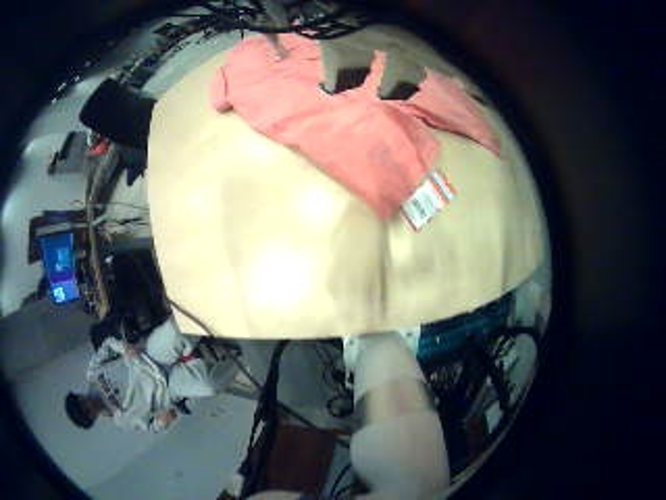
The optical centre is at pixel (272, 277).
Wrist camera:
Quick check: how far is point (282, 303) from point (140, 228)? Reply in plain English.
Between point (282, 303) and point (140, 228), the distance is 2.309 meters.
which is deeper point (282, 303) or point (140, 228)
Reply in plain English.
Ranking point (282, 303) and point (140, 228) by depth, the farther comes out as point (140, 228).
I'd like to know which is nearer the camera: point (144, 198) or point (367, 305). Reply in plain English.
Looking at point (144, 198) and point (367, 305), the camera sits closer to point (367, 305).
Guess how far point (286, 140) is from the lens. Reply in plain English.
The estimated depth of point (286, 140) from the camera is 0.149 meters.
Guess how far point (279, 228) is from the lens. Reply in plain English.
Along the camera's viewing axis, point (279, 228) is 0.201 meters out.
does point (371, 294) sit further than 0.3 meters away from the lens
(Y/N)
N
